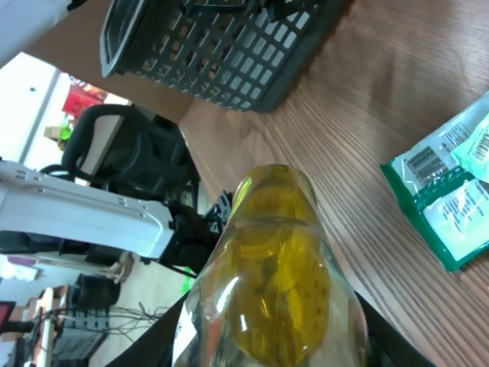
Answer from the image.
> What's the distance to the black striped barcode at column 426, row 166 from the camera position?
36 centimeters
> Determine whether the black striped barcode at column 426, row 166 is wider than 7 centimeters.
No
